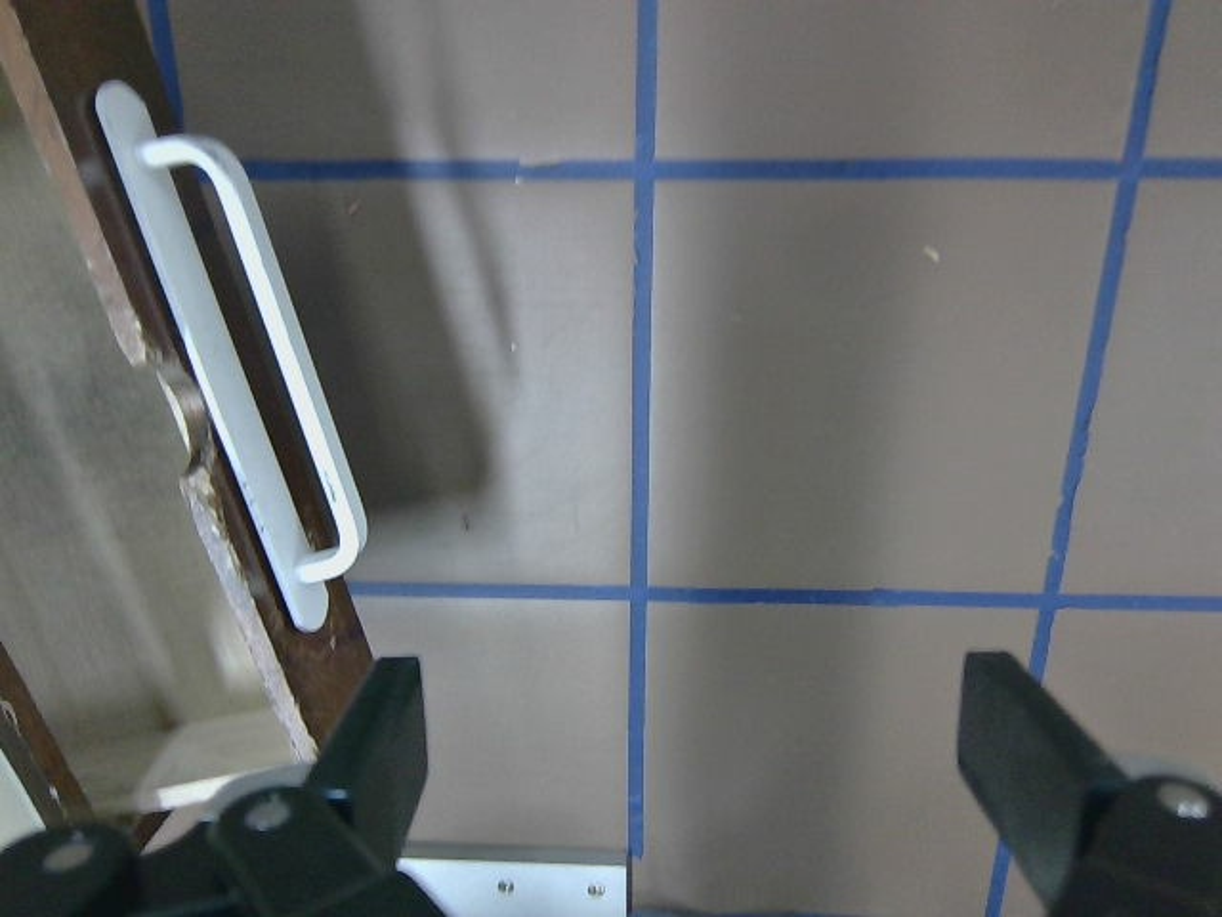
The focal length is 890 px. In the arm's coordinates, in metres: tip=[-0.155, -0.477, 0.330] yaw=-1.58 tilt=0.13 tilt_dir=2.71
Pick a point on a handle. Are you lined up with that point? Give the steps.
Handle: pixel (146, 157)
Going straight down, the gripper lands at: (696, 326)
Error right in the picture ≈ -0.184 m
Error up in the picture ≈ 0.089 m
Picture right, in the arm's axes = (cos(yaw), sin(yaw)) = (cos(-1.58), sin(-1.58)) = (-0.009, -1.000)
Picture up, in the arm's axes = (-sin(yaw), cos(yaw)) = (1.000, -0.009)
Move = error right × picture right + error up × picture up = -0.184 × (-0.009, -1.000) + 0.089 × (1.000, -0.009) = (0.091, 0.183) m
Goal = tip + move = (-0.155, -0.477) + (0.091, 0.183) = (-0.064, -0.294) m
Distance to move = √(0.091² + 0.183²) = 0.204 m
Lined up (within 0.02 m)? 0.204 ≥ 0.02, so no
